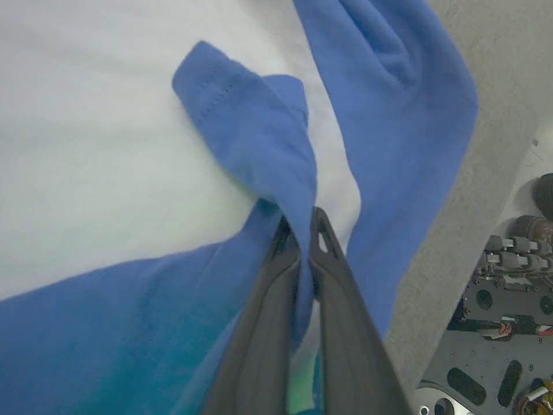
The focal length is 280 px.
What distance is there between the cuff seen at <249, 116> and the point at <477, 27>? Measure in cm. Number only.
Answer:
18.5
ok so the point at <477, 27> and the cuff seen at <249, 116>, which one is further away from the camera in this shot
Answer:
point at <477, 27>
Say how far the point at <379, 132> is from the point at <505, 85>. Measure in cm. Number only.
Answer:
10.9
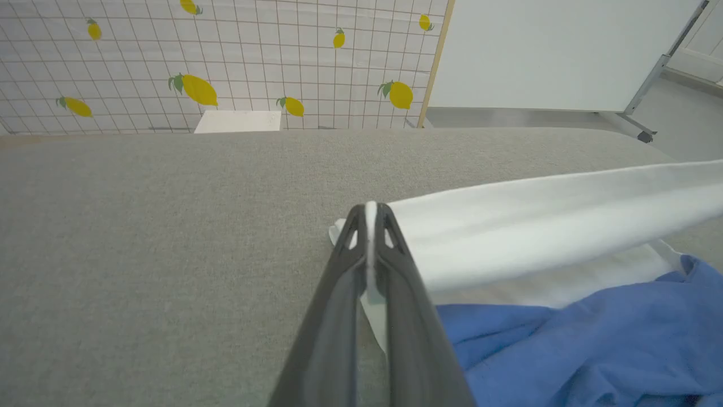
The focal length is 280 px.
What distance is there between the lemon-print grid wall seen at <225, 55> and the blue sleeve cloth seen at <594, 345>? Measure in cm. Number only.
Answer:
90.0
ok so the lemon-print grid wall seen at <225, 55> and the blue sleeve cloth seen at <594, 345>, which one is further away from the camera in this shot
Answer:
lemon-print grid wall
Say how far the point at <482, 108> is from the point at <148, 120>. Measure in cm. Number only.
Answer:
123.0
